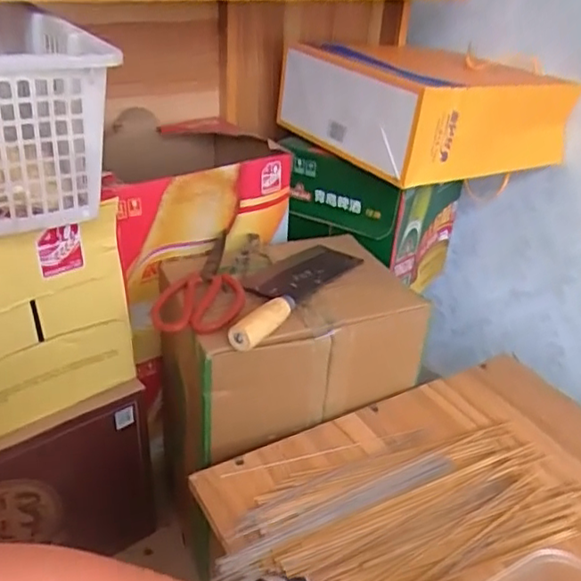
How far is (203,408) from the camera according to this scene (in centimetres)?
70.4

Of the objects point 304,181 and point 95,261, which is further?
point 304,181

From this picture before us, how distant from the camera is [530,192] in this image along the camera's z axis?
1016 mm

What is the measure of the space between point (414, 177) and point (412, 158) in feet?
0.102

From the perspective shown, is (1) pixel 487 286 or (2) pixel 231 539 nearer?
(2) pixel 231 539

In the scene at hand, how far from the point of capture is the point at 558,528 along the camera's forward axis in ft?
2.035

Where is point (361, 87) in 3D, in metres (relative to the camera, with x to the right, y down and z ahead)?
(0.095, -0.271, 0.820)

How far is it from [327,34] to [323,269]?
0.519 meters

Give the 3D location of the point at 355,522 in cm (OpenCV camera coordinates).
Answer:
(6.4, 23.0, 60.7)

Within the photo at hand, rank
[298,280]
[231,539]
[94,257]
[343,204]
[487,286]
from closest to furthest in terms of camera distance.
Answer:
[231,539]
[94,257]
[298,280]
[343,204]
[487,286]

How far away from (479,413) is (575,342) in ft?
1.149

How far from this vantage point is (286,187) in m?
0.890

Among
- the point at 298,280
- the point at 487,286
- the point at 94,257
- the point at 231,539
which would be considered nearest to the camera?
the point at 231,539

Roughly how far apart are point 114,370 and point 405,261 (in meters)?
0.478

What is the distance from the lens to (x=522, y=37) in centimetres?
100.0

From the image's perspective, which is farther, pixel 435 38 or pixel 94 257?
pixel 435 38

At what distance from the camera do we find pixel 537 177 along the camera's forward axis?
1.007 metres

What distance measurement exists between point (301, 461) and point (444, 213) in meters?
0.568

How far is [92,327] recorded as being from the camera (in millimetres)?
741

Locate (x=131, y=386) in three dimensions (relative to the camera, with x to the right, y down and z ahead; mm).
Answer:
(-207, 124, 797)

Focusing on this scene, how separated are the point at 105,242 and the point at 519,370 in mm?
567

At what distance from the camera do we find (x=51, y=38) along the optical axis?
684 mm

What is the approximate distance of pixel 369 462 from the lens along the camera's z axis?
68.6 cm
